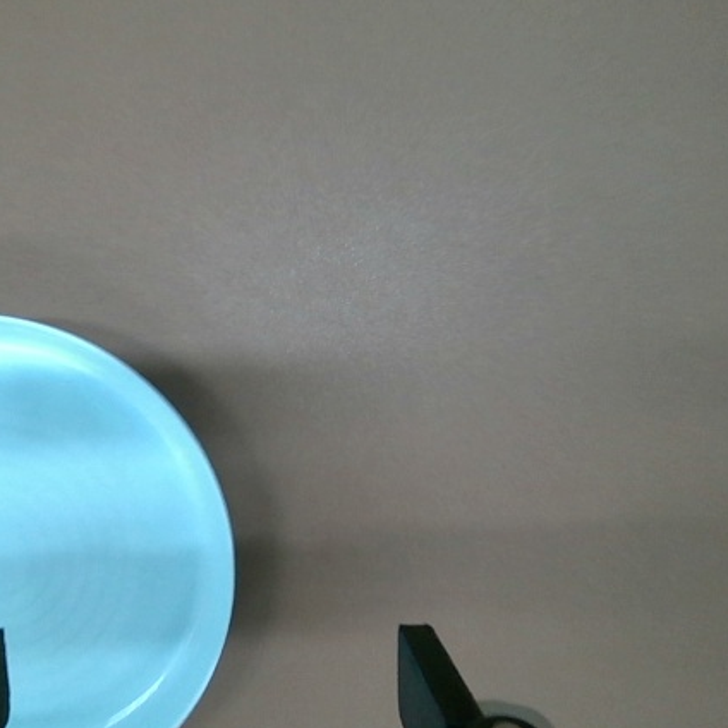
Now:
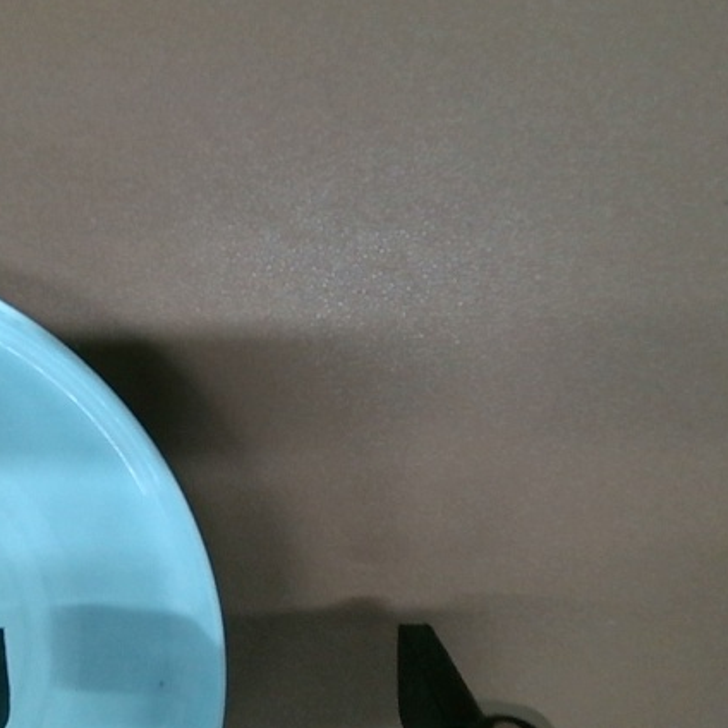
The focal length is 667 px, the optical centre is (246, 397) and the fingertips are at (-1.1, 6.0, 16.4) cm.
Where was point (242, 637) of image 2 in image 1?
[254, 556]
